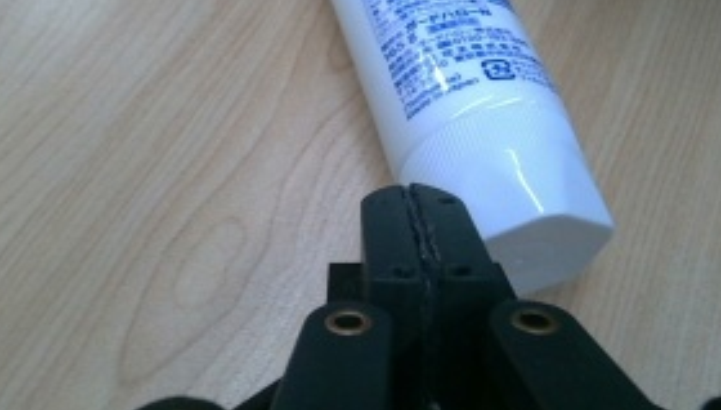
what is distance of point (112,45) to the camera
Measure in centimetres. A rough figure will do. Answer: 16 centimetres
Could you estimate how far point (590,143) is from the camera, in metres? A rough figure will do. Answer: 0.15 metres
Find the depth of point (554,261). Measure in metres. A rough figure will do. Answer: 0.11 metres
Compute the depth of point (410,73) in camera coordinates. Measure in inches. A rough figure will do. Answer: 5 inches
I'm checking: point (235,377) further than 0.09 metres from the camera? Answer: yes
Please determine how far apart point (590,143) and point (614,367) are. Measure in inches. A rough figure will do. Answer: 4 inches
